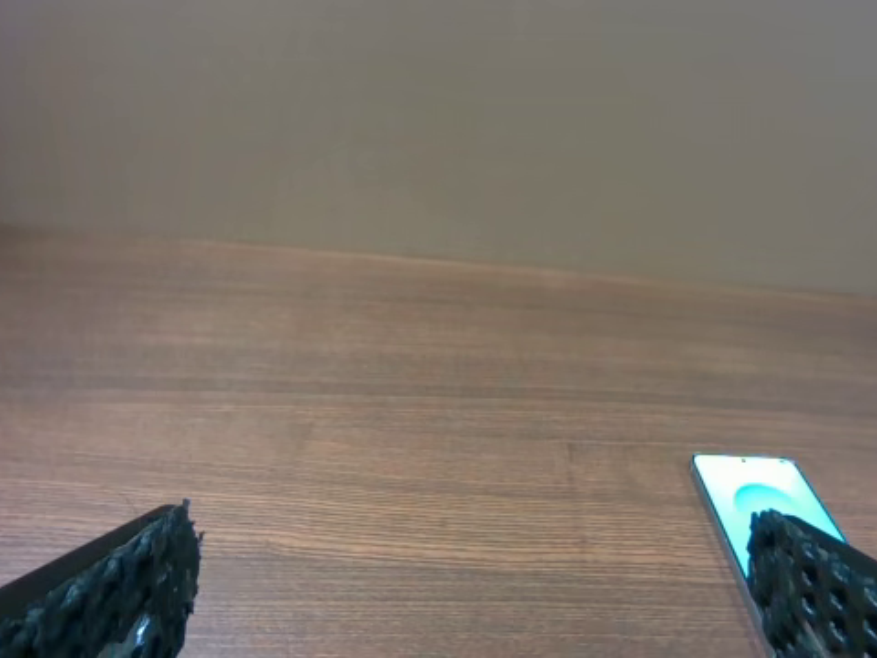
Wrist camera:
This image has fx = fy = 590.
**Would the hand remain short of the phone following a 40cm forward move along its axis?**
nope

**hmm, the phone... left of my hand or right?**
right

